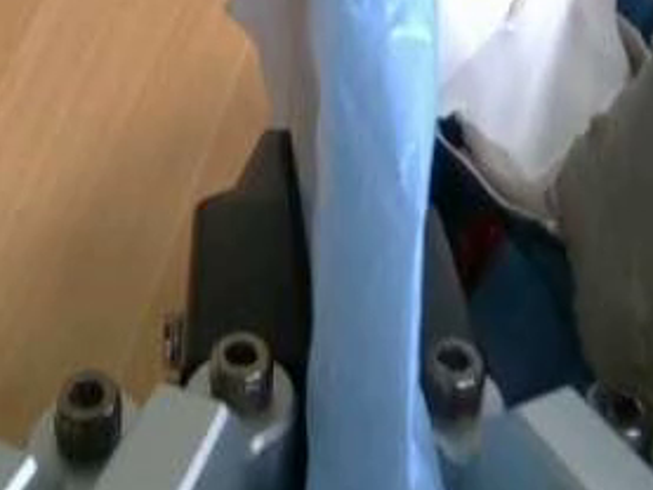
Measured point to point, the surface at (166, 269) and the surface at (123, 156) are 67 mm apart.
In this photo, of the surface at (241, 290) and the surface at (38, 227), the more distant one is the surface at (38, 227).
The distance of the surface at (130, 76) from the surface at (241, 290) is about 427 mm.
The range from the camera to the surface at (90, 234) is 466 mm.
